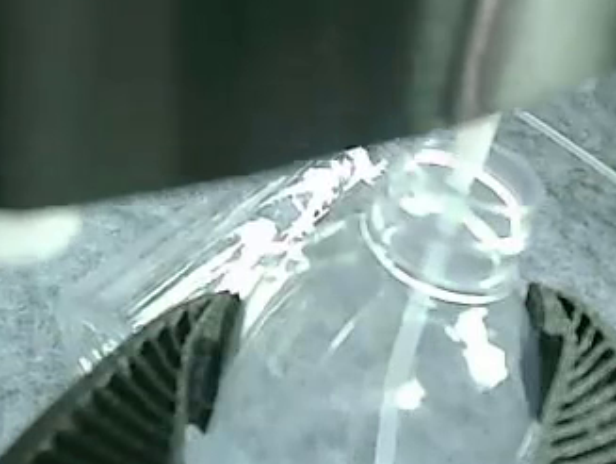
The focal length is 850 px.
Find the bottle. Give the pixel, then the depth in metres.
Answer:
(341,449), 0.215 metres

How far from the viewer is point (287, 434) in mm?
214

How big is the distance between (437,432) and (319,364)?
0.035 metres

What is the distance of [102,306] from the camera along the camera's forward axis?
0.735 ft

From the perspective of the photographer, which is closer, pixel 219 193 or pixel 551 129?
pixel 219 193

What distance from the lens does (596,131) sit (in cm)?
31.9

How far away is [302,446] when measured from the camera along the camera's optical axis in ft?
0.701

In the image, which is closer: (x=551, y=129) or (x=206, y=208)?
(x=206, y=208)

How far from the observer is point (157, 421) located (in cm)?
10.1

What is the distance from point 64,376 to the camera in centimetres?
21.0

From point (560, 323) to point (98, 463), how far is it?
0.059 meters

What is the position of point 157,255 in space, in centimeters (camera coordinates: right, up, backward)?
(-4.1, -0.6, -23.7)

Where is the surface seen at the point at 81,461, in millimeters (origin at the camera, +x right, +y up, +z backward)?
(-23, -23, -92)

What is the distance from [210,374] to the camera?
11.5 cm

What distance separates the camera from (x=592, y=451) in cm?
9.4

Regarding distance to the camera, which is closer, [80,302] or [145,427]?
[145,427]

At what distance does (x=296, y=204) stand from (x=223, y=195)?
0.022 m

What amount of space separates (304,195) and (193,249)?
4.1 cm
